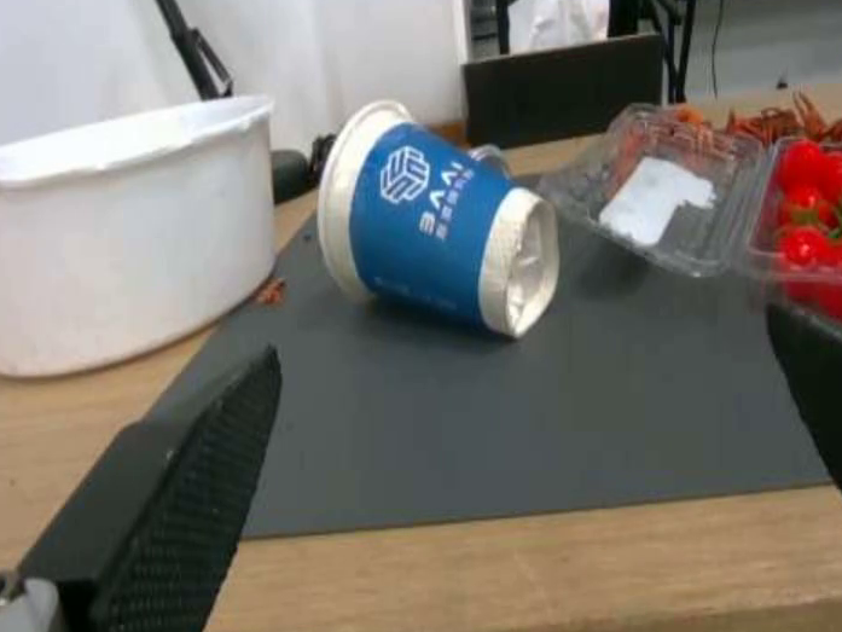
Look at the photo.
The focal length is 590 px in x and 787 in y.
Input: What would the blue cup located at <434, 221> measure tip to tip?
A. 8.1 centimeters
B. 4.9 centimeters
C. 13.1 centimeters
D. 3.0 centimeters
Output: C
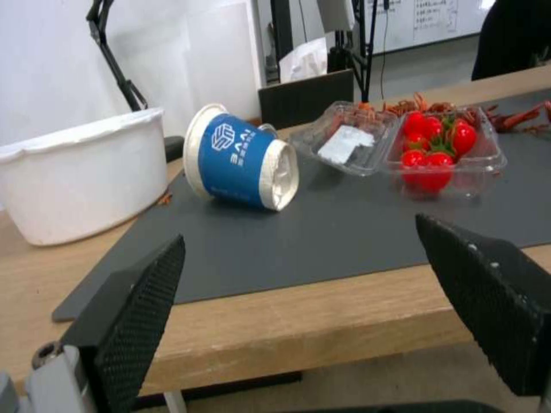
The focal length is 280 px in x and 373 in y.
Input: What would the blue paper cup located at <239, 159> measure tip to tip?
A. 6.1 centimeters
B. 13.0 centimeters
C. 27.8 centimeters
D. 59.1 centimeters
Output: B
